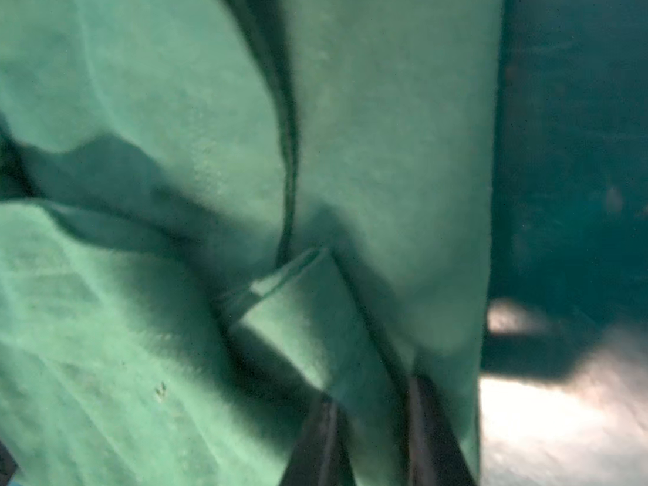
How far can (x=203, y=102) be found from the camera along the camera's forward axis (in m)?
0.090

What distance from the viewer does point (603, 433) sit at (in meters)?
0.087

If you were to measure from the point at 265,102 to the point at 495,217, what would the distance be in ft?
0.180

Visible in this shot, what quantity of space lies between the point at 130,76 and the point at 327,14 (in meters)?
0.053

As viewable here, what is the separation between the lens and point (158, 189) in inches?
4.44

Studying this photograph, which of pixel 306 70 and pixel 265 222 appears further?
pixel 265 222

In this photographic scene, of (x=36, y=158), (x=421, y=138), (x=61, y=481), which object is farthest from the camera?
(x=61, y=481)

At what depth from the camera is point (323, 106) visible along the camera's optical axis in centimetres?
8.3

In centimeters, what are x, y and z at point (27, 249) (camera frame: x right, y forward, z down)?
(-9.8, 14.3, 0.1)

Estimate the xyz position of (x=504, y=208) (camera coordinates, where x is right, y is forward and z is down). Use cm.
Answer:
(3.8, 8.0, -0.7)

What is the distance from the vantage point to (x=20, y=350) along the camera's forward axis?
19.5cm

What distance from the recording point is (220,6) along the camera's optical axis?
0.247ft

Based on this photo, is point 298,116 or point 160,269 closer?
point 298,116

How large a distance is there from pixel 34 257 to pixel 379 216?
122 mm

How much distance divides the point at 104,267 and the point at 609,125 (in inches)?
4.83

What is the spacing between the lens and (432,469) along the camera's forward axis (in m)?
0.072

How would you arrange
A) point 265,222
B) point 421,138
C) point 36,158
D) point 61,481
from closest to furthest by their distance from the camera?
point 421,138, point 265,222, point 36,158, point 61,481

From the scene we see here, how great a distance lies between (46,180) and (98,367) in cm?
6.5

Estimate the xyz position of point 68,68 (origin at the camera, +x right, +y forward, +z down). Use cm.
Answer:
(-7.2, 11.4, -4.7)

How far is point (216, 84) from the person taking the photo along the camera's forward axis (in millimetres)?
86

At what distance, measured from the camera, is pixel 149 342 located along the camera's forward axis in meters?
0.115

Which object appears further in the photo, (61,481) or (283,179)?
(61,481)

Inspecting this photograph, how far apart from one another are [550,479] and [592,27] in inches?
3.79
